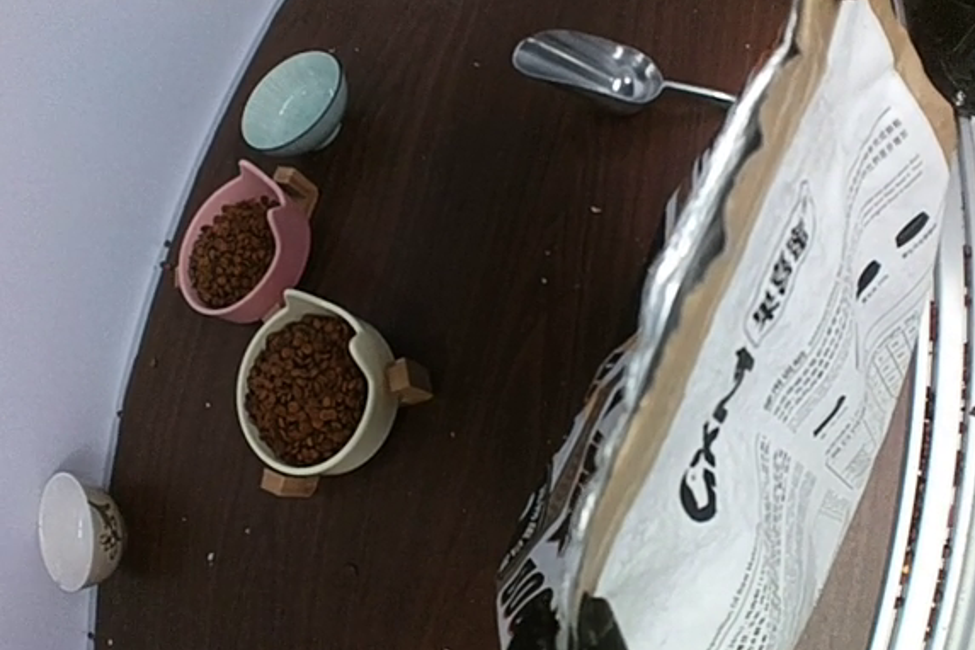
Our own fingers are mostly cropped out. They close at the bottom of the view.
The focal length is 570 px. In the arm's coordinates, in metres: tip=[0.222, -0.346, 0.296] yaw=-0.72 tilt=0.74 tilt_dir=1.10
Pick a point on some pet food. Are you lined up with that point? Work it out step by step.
Pet food: at (303, 392)
Spot straight below the gripper: (565, 626)
Offset right in the picture ≈ -0.233 m
Offset up in the picture ≈ 0.087 m
Picture right, in the arm's axes = (cos(yaw), sin(yaw)) = (cos(-0.72), sin(-0.72)) = (0.752, -0.659)
Picture up, in the arm's axes = (-sin(yaw), cos(yaw)) = (0.659, 0.752)
Move = offset right · picture right + offset up · picture up = -0.233 · (0.752, -0.659) + 0.087 · (0.659, 0.752) = (-0.118, 0.219) m
Target = tip + move = (0.222, -0.346) + (-0.118, 0.219) = (0.104, -0.127) m
Distance to move = √((-0.118)² + 0.219²) = 0.249 m
Lined up (within 0.02 m)? 0.249 ≥ 0.02, so no
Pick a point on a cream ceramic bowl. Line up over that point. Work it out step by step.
Cream ceramic bowl: at (376, 390)
Spot straight below the gripper: (565, 626)
Offset right in the picture ≈ -0.178 m
Offset up in the picture ≈ 0.090 m
Picture right, in the arm's axes = (cos(yaw), sin(yaw)) = (cos(-0.72), sin(-0.72)) = (0.752, -0.659)
Picture up, in the arm's axes = (-sin(yaw), cos(yaw)) = (0.659, 0.752)
Move = offset right · picture right + offset up · picture up = -0.178 · (0.752, -0.659) + 0.090 · (0.659, 0.752) = (-0.075, 0.185) m
Target = tip + move = (0.222, -0.346) + (-0.075, 0.185) = (0.147, -0.161) m
Distance to move = √((-0.075)² + 0.185²) = 0.200 m
Lined up to begin with (within 0.02 m)? 0.200 ≥ 0.02, so no
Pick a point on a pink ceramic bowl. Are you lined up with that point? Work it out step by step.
Pink ceramic bowl: at (259, 302)
Spot straight below the gripper: (565, 626)
Offset right in the picture ≈ -0.305 m
Offset up in the picture ≈ 0.164 m
Picture right, in the arm's axes = (cos(yaw), sin(yaw)) = (cos(-0.72), sin(-0.72)) = (0.752, -0.659)
Picture up, in the arm's axes = (-sin(yaw), cos(yaw)) = (0.659, 0.752)
Move = offset right · picture right + offset up · picture up = -0.305 · (0.752, -0.659) + 0.164 · (0.659, 0.752) = (-0.121, 0.324) m
Target = tip + move = (0.222, -0.346) + (-0.121, 0.324) = (0.101, -0.022) m
Distance to move = √((-0.121)² + 0.324²) = 0.346 m
Lined up (within 0.02 m)? 0.346 ≥ 0.02, so no
